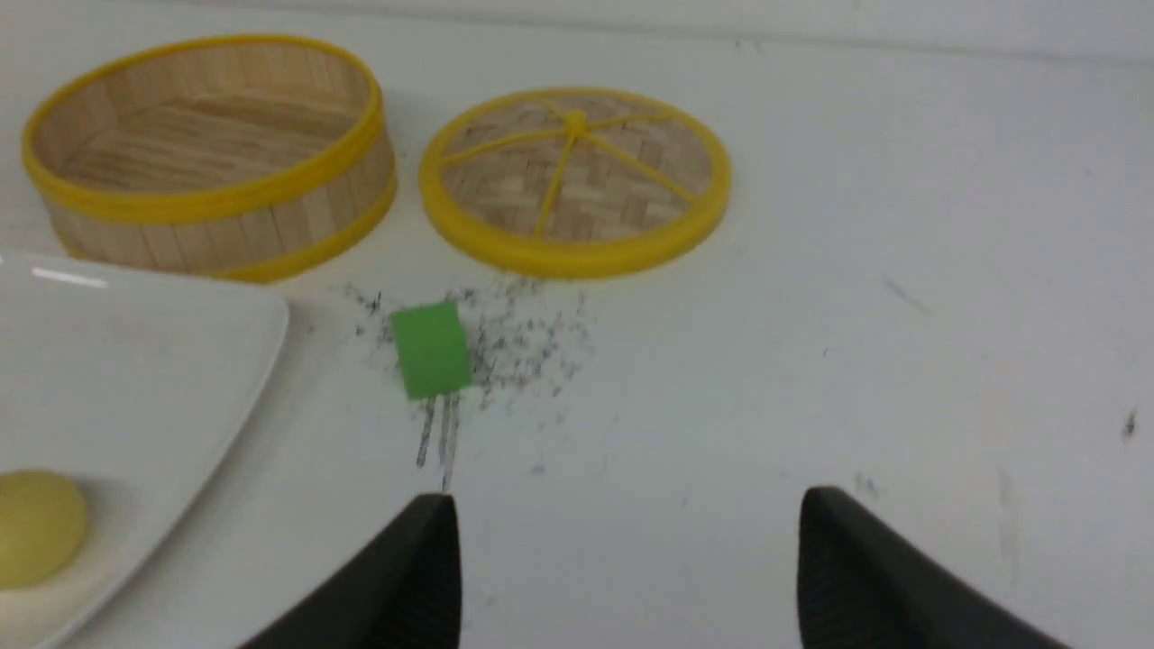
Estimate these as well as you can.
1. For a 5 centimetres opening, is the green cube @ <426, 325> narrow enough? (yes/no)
Yes
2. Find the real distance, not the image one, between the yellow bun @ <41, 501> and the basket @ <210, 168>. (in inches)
11.1
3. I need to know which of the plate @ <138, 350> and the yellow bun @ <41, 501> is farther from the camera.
plate
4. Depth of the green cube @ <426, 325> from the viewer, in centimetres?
43.2
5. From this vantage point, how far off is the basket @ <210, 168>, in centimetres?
55.6
